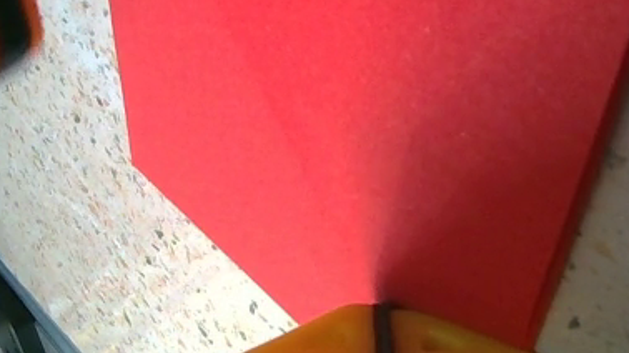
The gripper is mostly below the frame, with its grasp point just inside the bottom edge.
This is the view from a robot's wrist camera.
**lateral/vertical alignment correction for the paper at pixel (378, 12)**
0.1 inches left / 1.9 inches up

